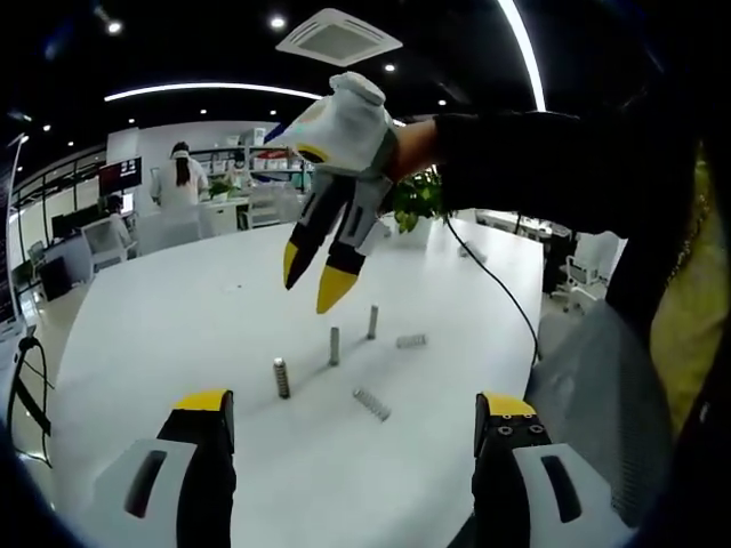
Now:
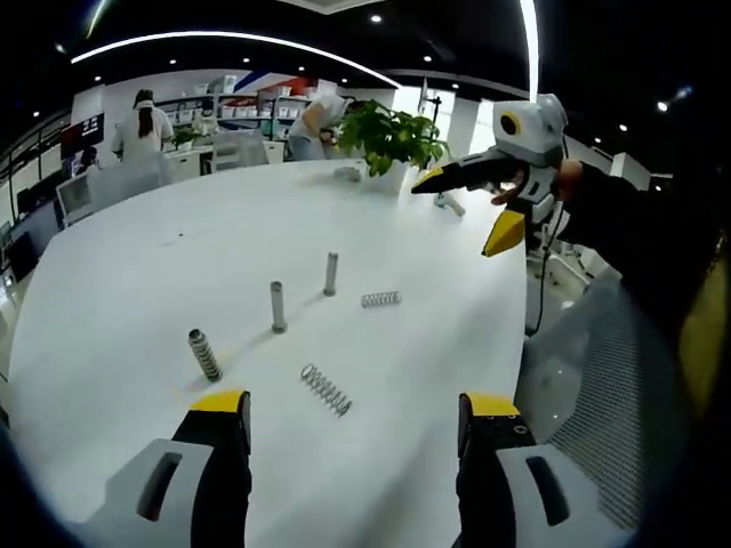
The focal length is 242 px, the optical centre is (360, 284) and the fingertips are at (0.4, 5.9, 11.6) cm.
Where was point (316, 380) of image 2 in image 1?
[364, 397]
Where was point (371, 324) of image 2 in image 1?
[406, 360]
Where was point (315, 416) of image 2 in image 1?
[363, 423]
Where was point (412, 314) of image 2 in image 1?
[440, 351]
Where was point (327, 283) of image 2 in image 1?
[370, 329]
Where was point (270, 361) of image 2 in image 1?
[328, 385]
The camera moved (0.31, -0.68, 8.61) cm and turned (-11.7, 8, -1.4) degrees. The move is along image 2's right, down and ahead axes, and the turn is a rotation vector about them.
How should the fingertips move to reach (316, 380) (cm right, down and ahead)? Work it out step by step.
Same point in image 1: (364, 397)
Lens distortion: too large to triangulate
Depth ≈ 20.5 cm
Right of the camera ≈ -3.9 cm
Down from the camera ≈ 8.7 cm
From the fingertips = (right, down, depth) - fingertips = (-3.9, 8.7, 20.5) - (0.4, 5.9, 11.6) = (-4.3, 2.8, 8.9) cm
If I closed now, would that point be between the fingertips? no
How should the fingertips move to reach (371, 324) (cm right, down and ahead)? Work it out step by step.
Same point in image 1: (406, 360)
Lens distortion: too large to triangulate
Depth ≈ 27.5 cm
Right of the camera = (x - centre x) · depth / focal length = (371 - 360) · 27.5 / 242 = 1.2 cm
Down from the camera = (y - centre y) · depth / focal length = (324 - 284) · 27.5 / 242 = 4.5 cm
From the fingertips = (right, down, depth) - fingertips = (1.2, 4.5, 27.5) - (0.4, 5.9, 11.6) = (0.8, -1.4, 15.9) cm
If I closed now, would that point be between the fingertips? no
